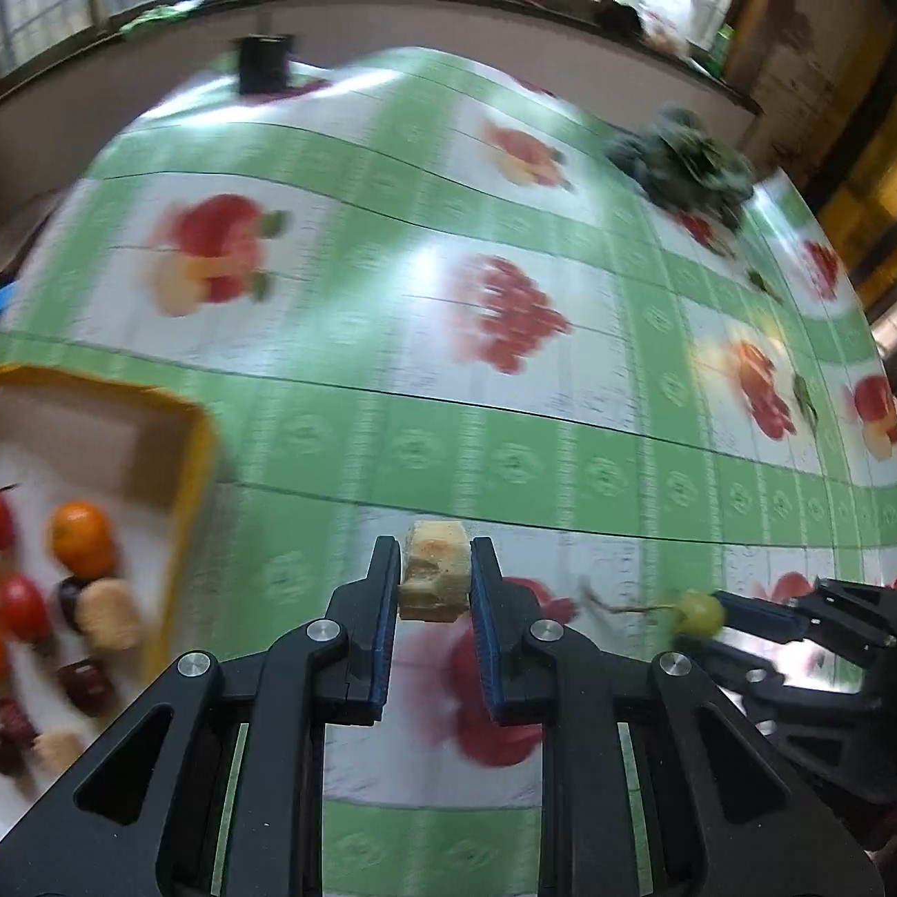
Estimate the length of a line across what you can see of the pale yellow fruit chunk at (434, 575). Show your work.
Physical size ≈ 2.9 cm
Opposite edges: (433, 621), (436, 520)
Size in pixels = √((436 − 433)² + (621 − 520)²) = 101 px
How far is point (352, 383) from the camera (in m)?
0.212
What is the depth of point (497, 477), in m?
0.200
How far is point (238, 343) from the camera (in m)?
0.212
